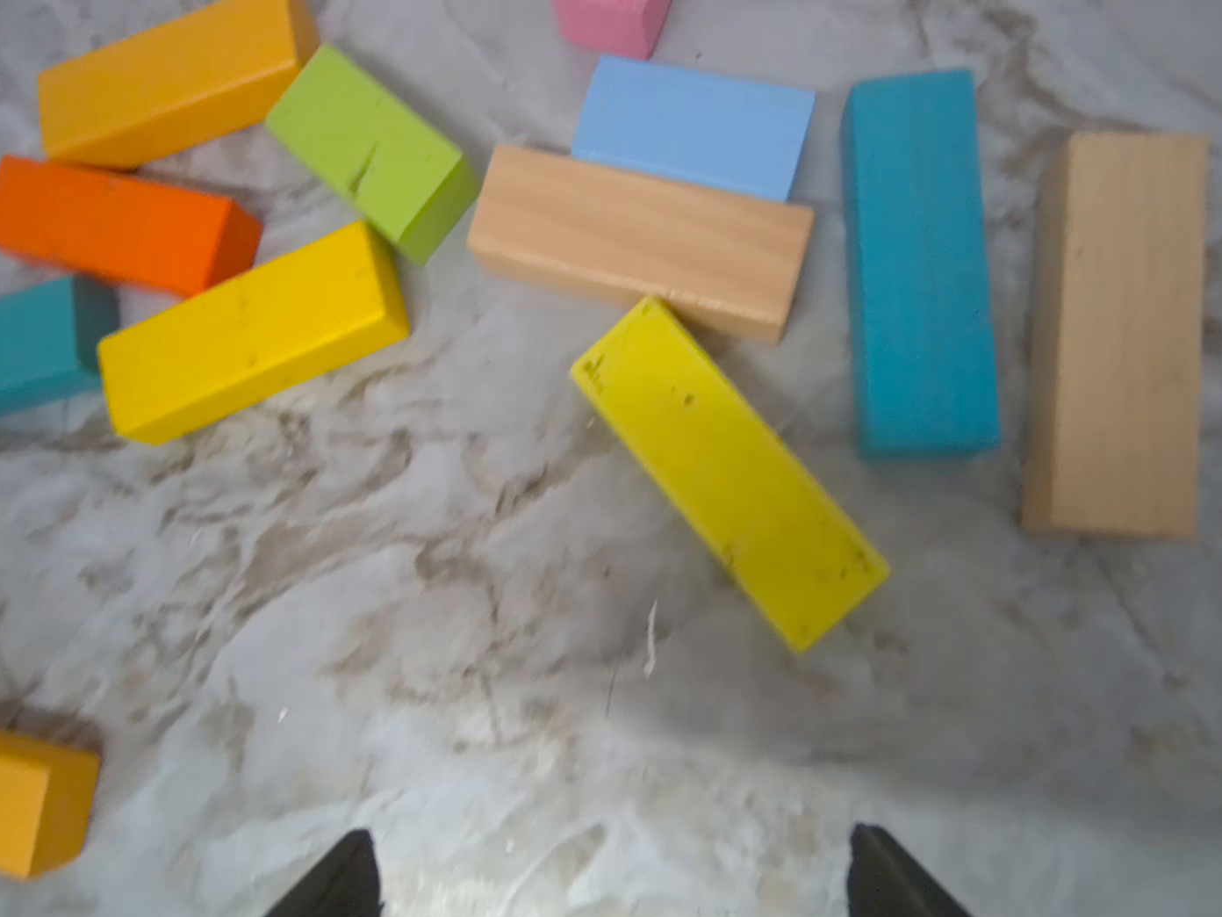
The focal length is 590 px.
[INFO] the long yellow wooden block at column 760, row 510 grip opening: 0.029 m.
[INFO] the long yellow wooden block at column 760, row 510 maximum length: 0.088 m.
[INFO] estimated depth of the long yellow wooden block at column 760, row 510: 0.144 m.
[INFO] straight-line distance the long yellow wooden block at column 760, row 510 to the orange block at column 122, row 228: 0.208 m.
